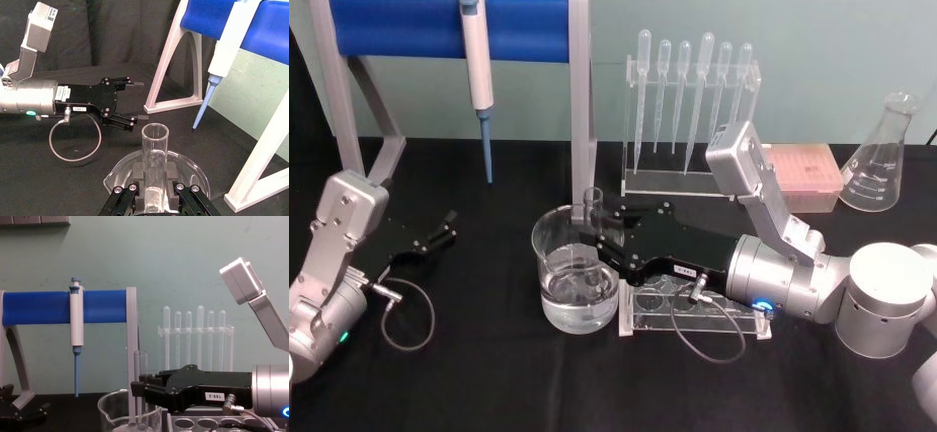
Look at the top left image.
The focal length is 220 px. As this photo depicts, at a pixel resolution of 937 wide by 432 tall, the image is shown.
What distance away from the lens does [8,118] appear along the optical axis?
0.467 meters

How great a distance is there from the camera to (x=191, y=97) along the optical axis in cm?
59.0

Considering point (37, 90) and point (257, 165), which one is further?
point (37, 90)

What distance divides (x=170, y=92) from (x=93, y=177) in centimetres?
36.1

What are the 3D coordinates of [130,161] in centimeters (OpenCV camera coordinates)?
(-1.3, 4.9, 19.9)

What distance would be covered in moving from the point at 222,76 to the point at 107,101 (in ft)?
0.594

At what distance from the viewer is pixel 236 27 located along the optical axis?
11.39 inches

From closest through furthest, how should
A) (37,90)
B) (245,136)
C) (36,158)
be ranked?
(37,90) → (36,158) → (245,136)

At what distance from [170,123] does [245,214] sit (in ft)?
0.770

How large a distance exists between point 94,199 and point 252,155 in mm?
230

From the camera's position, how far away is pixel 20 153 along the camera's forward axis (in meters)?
0.379

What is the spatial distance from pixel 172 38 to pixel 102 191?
0.324m

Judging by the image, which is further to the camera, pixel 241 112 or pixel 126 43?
pixel 241 112

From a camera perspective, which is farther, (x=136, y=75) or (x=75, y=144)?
(x=136, y=75)

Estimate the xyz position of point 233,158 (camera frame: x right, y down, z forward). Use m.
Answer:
(0.172, 0.096, 0.420)

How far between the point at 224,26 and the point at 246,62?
498 millimetres

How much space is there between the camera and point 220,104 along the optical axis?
0.945 metres

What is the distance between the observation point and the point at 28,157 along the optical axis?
0.374 meters

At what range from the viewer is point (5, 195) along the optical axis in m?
0.309

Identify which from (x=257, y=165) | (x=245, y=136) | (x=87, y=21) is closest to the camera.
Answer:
(x=257, y=165)

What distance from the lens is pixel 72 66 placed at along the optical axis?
737 mm

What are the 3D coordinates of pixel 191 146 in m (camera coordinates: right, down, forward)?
(0.096, 0.077, 0.443)

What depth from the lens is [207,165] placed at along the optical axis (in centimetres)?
40.0
